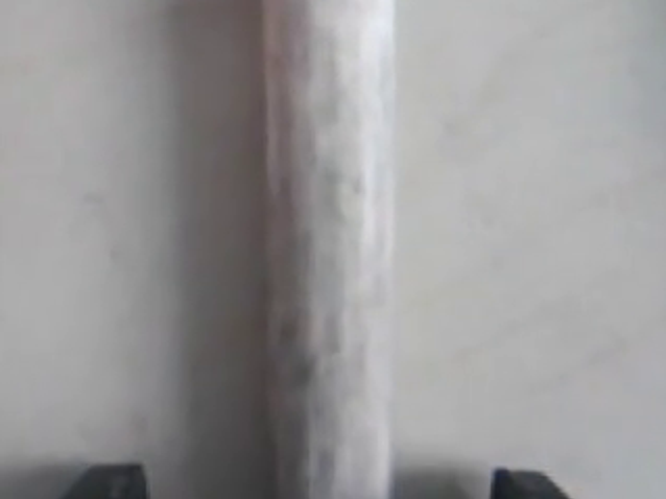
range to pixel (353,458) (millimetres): 117
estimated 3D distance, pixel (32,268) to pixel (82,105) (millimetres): 19
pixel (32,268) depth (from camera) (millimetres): 116
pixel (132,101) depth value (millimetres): 112
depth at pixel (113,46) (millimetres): 111
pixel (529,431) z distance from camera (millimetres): 122
